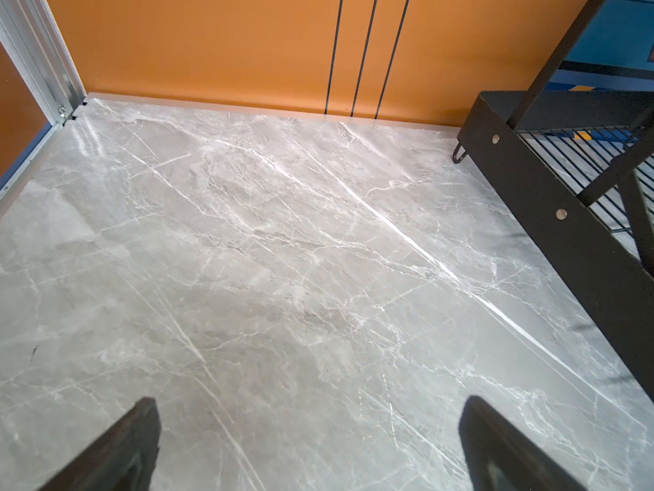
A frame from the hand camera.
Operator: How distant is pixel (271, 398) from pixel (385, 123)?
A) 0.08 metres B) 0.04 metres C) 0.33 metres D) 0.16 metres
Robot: C
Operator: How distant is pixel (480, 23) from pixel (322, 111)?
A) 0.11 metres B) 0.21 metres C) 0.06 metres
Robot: B
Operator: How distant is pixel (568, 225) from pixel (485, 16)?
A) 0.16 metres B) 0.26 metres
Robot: B
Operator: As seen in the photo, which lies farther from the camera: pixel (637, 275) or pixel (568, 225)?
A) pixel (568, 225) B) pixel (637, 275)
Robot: A
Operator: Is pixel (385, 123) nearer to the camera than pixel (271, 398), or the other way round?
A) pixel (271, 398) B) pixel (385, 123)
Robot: A
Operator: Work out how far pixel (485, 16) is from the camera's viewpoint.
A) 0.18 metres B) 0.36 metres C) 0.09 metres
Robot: B
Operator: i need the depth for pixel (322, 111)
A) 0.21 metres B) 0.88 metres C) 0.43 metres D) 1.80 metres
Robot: C
